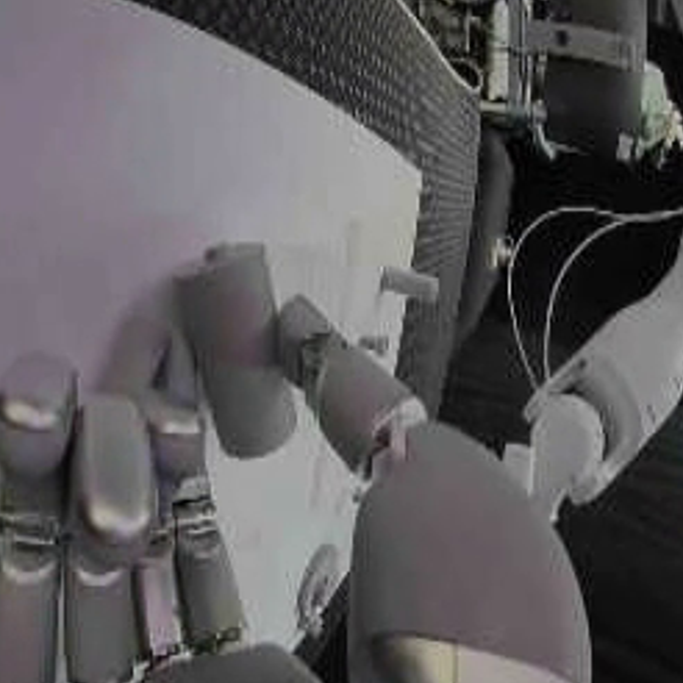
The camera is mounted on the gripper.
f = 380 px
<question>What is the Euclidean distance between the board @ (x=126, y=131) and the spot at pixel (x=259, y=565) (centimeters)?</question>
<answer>roughly 21.0 centimetres</answer>
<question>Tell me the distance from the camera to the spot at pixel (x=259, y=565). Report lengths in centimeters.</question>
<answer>roughly 21.9 centimetres</answer>
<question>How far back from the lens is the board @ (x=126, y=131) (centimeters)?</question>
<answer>roughly 9.8 centimetres</answer>
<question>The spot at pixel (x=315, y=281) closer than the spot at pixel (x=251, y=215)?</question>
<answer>no</answer>
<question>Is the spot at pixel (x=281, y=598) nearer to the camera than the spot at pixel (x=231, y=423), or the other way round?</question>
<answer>the spot at pixel (x=231, y=423)</answer>
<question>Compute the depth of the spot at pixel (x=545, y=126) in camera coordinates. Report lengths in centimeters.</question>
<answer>roughly 108.5 centimetres</answer>
